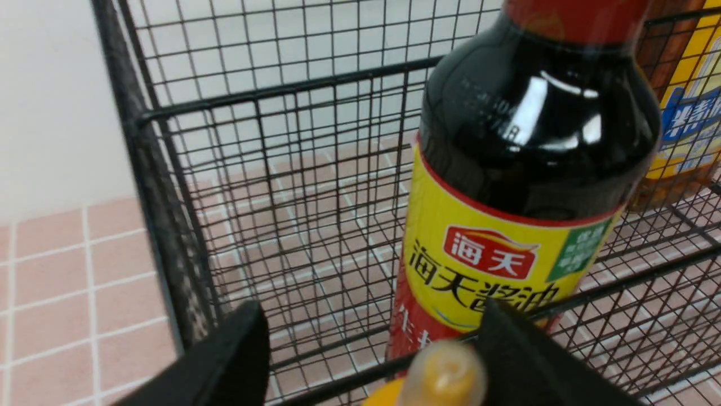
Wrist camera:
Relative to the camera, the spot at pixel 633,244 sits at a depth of 0.36 m.
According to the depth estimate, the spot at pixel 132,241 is 0.38 m from the camera.
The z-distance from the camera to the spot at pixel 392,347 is 0.21 m.
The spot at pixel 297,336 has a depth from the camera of 0.32 m.
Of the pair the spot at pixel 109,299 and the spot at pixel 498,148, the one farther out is the spot at pixel 109,299.
